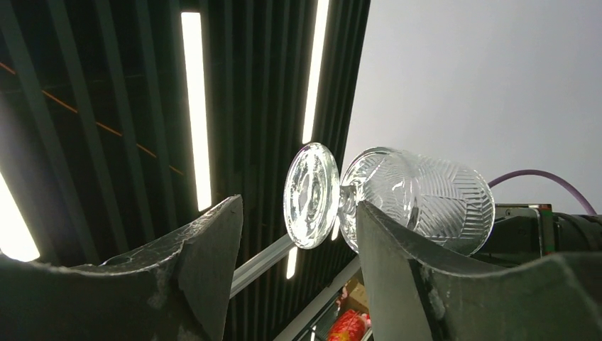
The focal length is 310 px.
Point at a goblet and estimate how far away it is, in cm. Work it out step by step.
Pixel: (429, 191)
Opposite edges: (284, 194), (494, 207)
Span in the image = √((494 − 284)² + (207 − 194)²) = 210 px
Actual span ≈ 12.0 cm
Distance from the camera = focal length × actual span / span in the image = 310 × 12.0 / 210 = 17.7 cm
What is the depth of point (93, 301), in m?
0.050
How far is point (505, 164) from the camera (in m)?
0.571
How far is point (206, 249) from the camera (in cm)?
9.6
